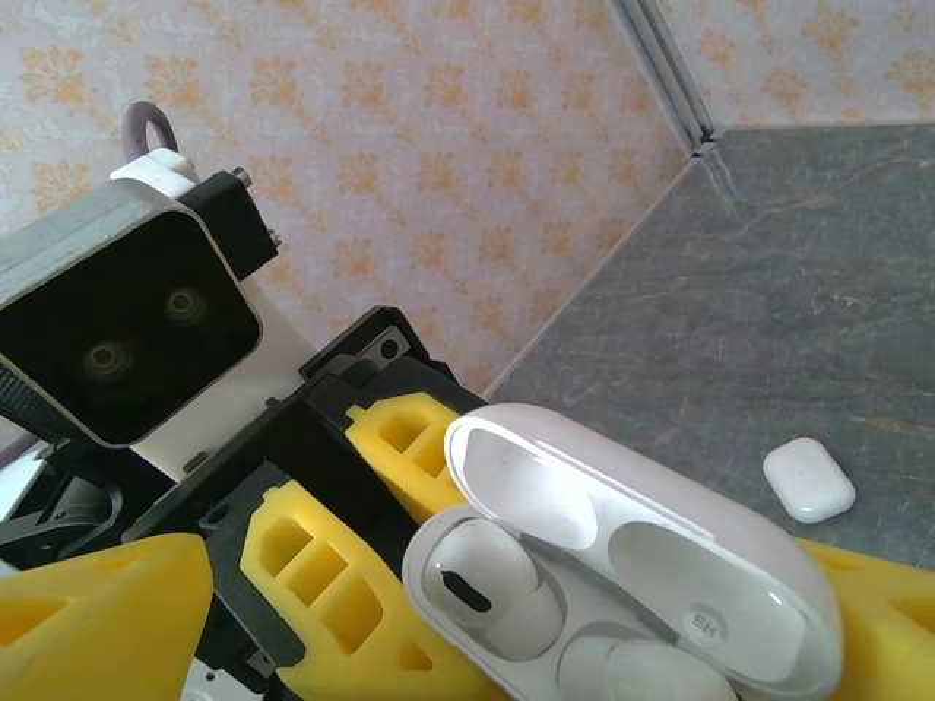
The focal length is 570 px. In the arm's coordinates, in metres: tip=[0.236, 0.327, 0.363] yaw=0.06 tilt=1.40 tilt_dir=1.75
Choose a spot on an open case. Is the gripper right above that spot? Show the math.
Open case: at (643, 561)
Spot straight below the gripper: (475, 560)
Offset right in the image ≈ 0.028 m
Offset up in the image ≈ -0.009 m
Image right, in the arm's axes = (cos(yaw), sin(yaw)) = (cos(0.06), sin(0.06)) = (0.998, 0.060)
Image up, in the arm's axes = (-sin(yaw), cos(yaw)) = (-0.060, 0.998)
Move = offset right × image right + offset up × image up = 0.028 × (0.998, 0.060) + (-0.009) × (-0.060, 0.998) = (0.028, -0.007) m
New position = tip + move = (0.236, 0.327) + (0.028, -0.007) = (0.264, 0.320) m
Length of the move = √(0.028² + (-0.007)²) = 0.029 m
Lined up (within 0.02 m)? 0.029 ≥ 0.02, so no
